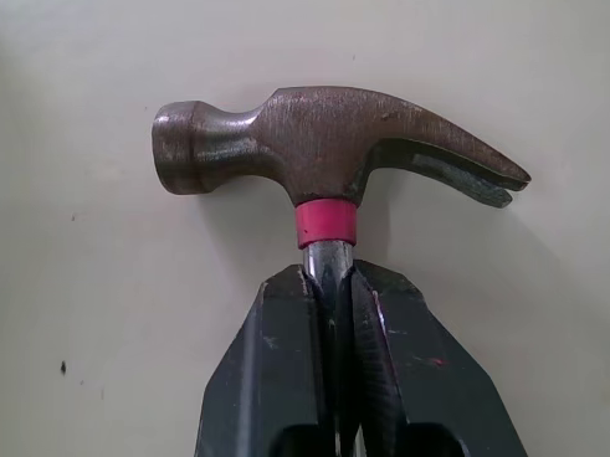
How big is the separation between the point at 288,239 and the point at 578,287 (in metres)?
0.060

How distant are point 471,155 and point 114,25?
0.320 ft

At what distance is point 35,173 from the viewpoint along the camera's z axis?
0.121 m

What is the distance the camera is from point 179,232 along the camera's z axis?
112mm

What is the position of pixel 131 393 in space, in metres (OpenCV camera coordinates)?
(-0.039, 0.037, 0.105)

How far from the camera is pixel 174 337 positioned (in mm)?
107

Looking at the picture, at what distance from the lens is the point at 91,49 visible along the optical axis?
0.127m

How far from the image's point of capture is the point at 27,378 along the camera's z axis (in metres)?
0.109

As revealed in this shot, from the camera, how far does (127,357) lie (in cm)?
10.7

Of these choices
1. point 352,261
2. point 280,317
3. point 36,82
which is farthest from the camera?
point 36,82

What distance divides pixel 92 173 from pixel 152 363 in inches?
1.94

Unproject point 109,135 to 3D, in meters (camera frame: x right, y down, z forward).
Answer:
(-0.049, -0.023, 0.121)

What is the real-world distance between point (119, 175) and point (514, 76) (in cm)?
9.4

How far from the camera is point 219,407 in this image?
63mm

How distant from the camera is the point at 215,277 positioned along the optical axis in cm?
10.9

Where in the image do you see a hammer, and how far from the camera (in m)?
(321,153), 0.098 m

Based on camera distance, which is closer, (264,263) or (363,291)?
(363,291)
